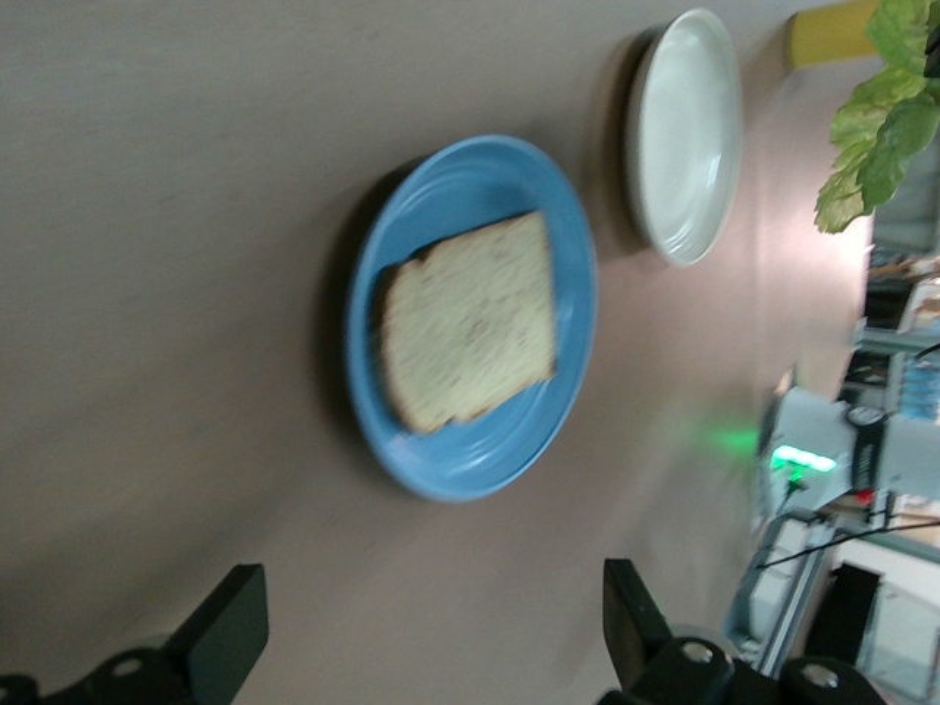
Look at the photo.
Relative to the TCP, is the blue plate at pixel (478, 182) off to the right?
yes
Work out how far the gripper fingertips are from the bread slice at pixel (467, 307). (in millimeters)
172 mm
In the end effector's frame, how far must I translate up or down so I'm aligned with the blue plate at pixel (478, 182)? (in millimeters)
up: 146 mm
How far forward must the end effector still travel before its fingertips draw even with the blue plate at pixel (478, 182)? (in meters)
0.166 m
